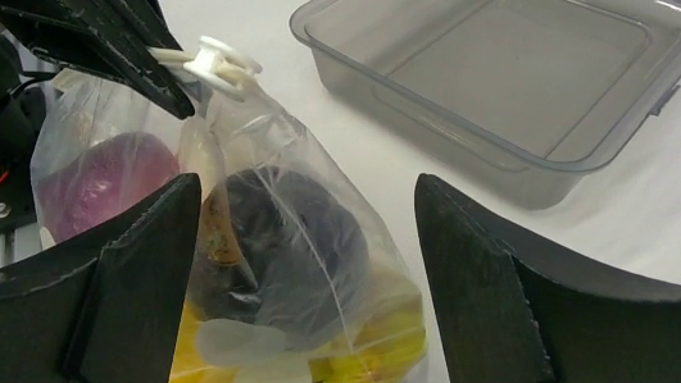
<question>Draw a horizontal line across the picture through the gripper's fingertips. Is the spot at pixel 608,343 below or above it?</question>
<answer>The spot at pixel 608,343 appears below the gripper's fingertips in the picture.</answer>
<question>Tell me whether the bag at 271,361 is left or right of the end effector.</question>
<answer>The bag at 271,361? left.</answer>
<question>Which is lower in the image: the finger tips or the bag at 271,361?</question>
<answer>In the image, the bag at 271,361 appears lower than the finger tips.</answer>
